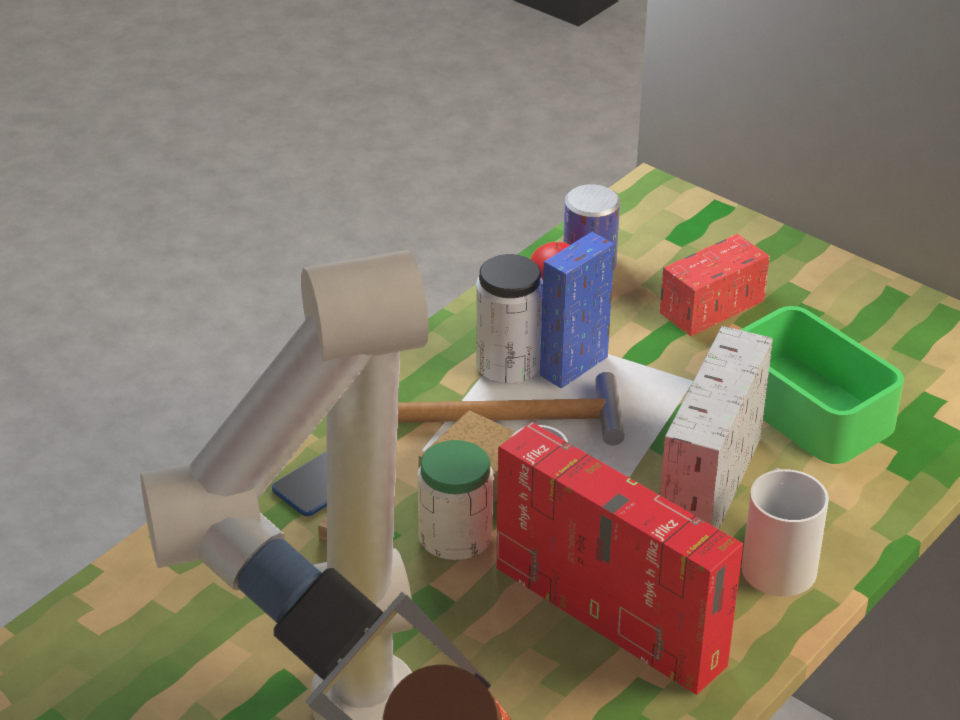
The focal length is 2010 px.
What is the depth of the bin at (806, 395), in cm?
261.1
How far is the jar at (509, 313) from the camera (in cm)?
257.1
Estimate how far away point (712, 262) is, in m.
2.623
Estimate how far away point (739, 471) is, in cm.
237.7
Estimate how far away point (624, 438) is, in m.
2.465
